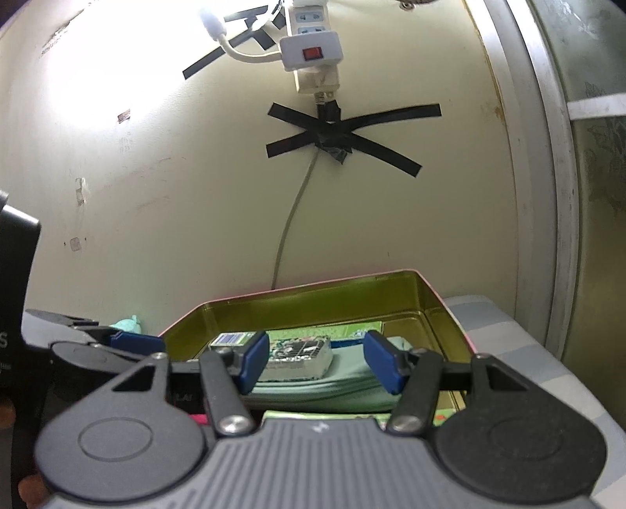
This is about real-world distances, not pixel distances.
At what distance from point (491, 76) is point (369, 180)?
0.25m

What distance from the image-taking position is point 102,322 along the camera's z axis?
0.46 m

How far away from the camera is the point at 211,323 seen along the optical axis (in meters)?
0.41

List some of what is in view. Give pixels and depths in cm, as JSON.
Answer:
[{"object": "pack", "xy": [297, 354], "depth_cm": 21.8}, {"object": "power strip", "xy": [313, 51], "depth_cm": 25.3}]

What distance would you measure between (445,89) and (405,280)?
267 mm

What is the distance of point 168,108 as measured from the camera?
0.34 m

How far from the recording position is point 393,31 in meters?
0.29

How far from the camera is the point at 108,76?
31.5 cm

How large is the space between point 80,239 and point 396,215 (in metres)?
0.55

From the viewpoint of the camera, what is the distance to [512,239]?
367 millimetres

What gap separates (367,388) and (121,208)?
44.5 cm

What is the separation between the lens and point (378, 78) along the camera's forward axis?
12.39 inches

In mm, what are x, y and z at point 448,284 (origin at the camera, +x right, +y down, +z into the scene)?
(184, 20, 394)

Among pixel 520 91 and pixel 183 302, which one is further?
pixel 183 302

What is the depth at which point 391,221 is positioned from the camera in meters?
0.37

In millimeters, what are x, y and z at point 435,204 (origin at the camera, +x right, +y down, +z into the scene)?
(153, -87, 361)

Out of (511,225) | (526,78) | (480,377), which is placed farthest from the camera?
(511,225)

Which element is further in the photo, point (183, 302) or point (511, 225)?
point (183, 302)
